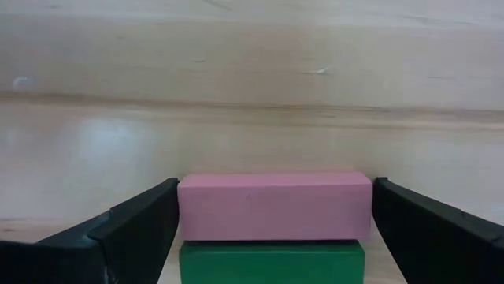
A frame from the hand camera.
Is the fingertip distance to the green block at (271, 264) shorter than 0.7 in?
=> Nope
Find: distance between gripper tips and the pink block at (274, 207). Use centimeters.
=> Around 1.3 cm to the pink block at (274, 207).
